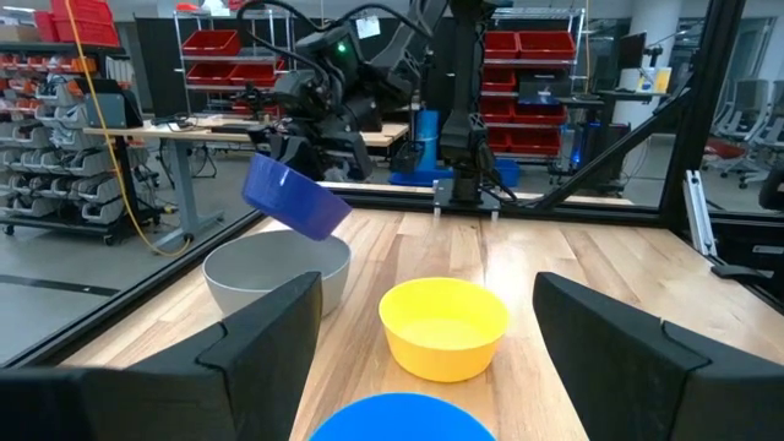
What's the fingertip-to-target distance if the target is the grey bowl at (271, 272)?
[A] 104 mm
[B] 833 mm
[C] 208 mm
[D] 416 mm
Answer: [D]
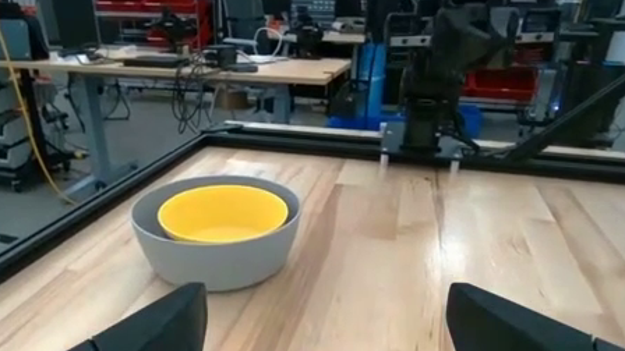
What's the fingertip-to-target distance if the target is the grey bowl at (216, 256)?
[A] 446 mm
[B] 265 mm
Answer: [B]
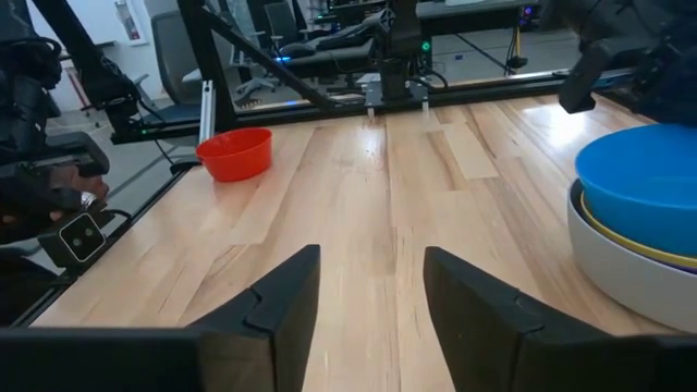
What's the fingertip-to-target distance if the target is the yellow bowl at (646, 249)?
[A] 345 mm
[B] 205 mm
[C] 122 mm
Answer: [B]
